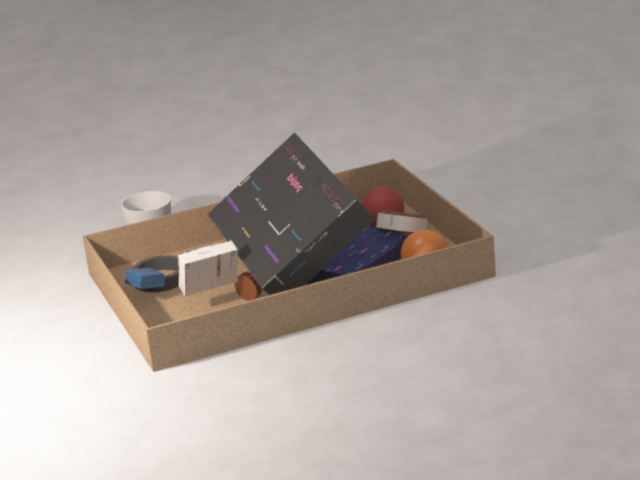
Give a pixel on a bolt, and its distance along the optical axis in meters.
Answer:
(247,287), 2.648 meters

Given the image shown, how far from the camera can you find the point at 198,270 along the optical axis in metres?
2.595

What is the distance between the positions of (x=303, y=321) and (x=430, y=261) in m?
0.233

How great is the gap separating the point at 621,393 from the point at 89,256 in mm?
981

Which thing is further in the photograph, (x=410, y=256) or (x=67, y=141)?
(x=67, y=141)

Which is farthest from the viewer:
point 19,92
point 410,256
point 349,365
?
point 19,92

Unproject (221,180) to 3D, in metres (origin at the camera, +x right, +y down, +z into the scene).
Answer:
(-0.195, -0.118, 3.149)

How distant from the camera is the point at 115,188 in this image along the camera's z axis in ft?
10.383

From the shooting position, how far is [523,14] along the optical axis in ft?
12.843

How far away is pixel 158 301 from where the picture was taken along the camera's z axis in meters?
2.692

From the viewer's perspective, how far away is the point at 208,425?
2.322 metres

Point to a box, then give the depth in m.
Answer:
[208, 268], 2.602 m

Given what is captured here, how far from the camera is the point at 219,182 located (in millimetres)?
3141

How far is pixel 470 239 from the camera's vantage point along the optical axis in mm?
2713

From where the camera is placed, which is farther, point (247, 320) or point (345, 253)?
point (345, 253)

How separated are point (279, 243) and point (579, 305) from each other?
1.616ft

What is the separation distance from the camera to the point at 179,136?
3390mm

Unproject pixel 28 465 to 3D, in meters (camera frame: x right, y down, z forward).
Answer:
(-0.415, 0.321, 2.271)

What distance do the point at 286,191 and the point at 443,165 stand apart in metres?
0.537
